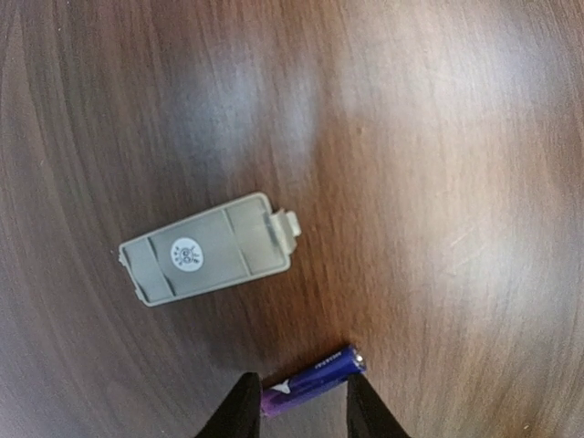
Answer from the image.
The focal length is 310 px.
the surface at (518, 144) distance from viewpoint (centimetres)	7.7
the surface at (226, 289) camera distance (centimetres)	9.6
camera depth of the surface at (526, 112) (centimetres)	7.4
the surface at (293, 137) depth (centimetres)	8.3
